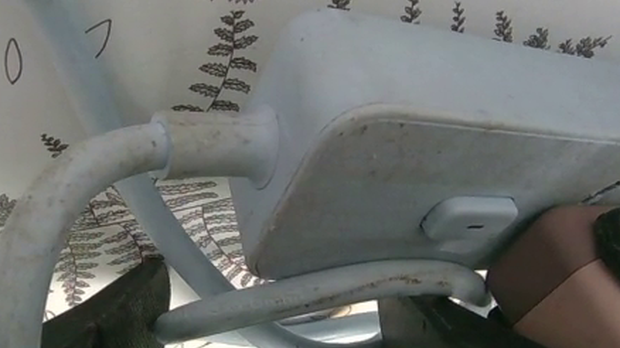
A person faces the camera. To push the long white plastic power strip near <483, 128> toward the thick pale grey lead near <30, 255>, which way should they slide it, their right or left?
right
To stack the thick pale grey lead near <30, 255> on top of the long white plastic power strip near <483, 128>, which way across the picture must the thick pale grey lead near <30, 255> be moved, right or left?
right
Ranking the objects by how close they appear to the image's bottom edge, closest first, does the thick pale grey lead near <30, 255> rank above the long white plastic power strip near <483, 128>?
yes
